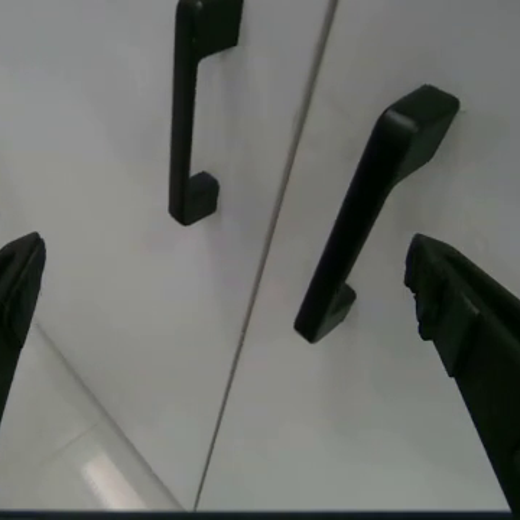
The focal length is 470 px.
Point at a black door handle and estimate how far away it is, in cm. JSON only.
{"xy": [415, 122], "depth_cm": 10.7}
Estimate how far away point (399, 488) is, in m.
0.201
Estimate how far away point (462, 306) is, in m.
0.093
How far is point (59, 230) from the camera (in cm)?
41.3
